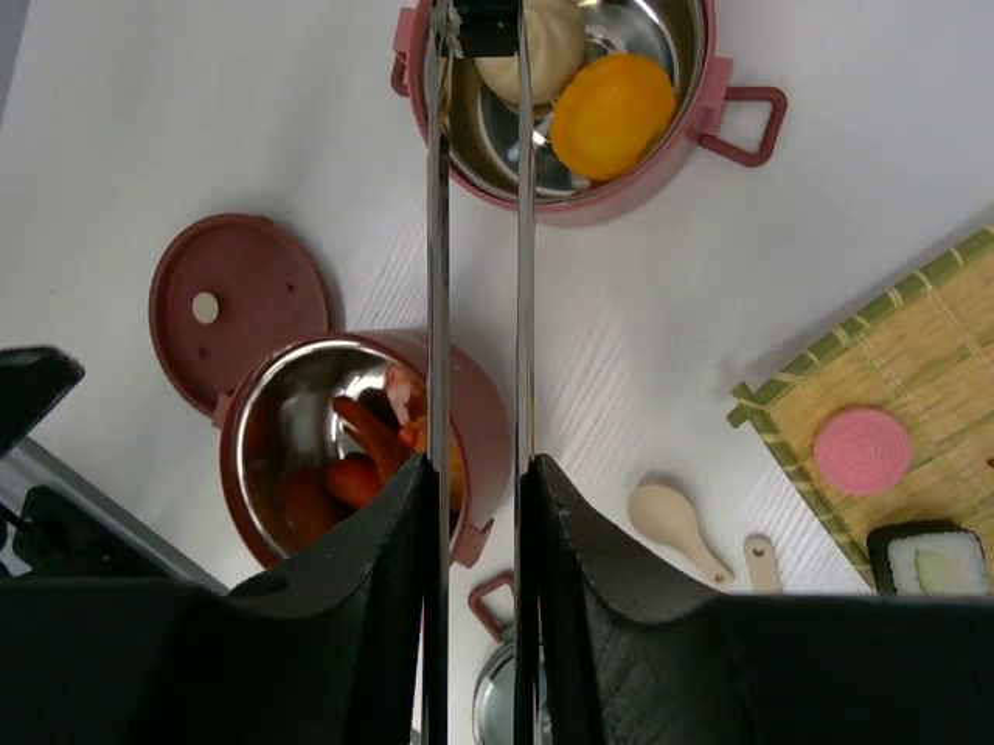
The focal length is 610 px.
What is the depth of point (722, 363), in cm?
33.1
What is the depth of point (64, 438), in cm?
49.3
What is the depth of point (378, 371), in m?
0.375
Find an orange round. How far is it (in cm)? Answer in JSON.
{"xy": [615, 107], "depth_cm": 28.7}
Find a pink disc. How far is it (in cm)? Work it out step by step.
Location: (864, 449)
Opposite edges: (863, 408), (863, 494)
Apparent size = 494 - 408 = 86 px
Actual size ≈ 4.3 cm
Distance = focal length · actual size / apparent size = 610 · 4.3 / 86 = 30.5 cm
